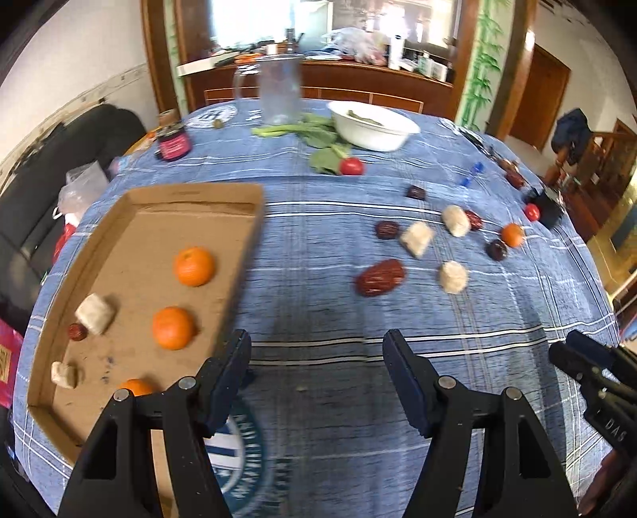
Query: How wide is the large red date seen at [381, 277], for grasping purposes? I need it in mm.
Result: 24
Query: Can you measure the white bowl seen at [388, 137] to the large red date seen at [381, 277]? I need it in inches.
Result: 9.7
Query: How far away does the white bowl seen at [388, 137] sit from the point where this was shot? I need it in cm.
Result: 31.8
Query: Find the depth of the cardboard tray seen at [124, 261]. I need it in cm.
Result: 21.5
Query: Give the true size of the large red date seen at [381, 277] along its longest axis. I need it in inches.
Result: 1.7
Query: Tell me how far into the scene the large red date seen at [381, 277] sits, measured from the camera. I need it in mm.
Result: 191
